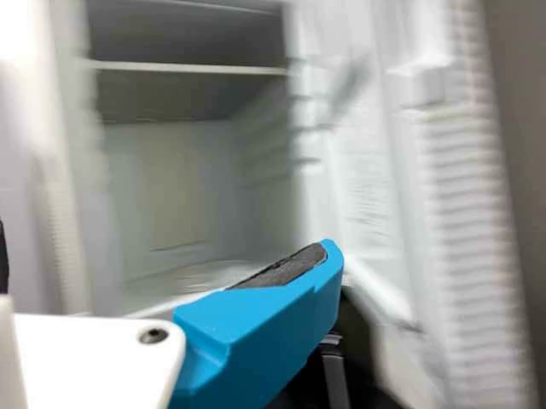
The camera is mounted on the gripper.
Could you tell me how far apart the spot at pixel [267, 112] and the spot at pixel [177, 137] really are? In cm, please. ~18.4 centimeters
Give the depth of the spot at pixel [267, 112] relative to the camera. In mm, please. ~558 millimeters
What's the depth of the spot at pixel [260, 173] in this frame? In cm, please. ~62.0 centimeters
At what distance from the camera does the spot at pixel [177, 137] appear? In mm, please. ~657 millimeters
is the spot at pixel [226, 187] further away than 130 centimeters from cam no
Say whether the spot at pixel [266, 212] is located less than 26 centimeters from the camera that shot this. no
